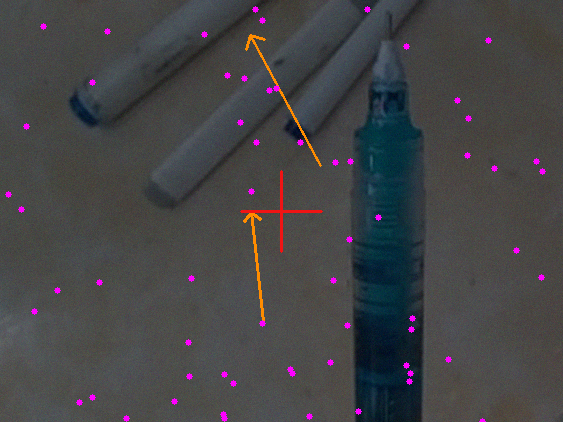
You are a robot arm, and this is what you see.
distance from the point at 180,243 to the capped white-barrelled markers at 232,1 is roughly 8 centimeters
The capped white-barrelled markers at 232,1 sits 32 centimeters from the camera.
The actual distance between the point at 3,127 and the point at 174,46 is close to 8 centimeters.
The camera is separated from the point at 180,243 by 32 centimeters.
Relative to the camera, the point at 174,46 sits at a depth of 33 centimeters.
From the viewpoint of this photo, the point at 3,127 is 37 centimeters away.
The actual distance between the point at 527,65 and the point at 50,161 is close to 18 centimeters.
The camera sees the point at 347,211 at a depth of 29 centimeters.
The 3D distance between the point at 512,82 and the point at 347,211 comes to 6 centimeters.
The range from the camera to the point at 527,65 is 28 centimeters.
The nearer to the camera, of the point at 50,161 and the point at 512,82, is the point at 512,82.
